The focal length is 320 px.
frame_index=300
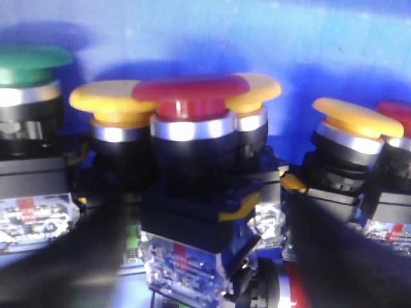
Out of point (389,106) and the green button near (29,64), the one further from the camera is point (389,106).
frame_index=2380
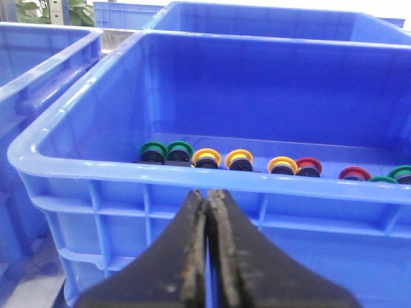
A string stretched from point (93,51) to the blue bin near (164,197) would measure 279 millimetres.
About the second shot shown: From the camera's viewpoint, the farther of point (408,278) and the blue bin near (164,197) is point (408,278).
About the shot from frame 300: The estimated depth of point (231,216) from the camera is 97 millimetres.
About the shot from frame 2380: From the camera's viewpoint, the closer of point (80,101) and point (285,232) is point (285,232).
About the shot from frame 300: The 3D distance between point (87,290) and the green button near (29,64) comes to 73 millimetres.
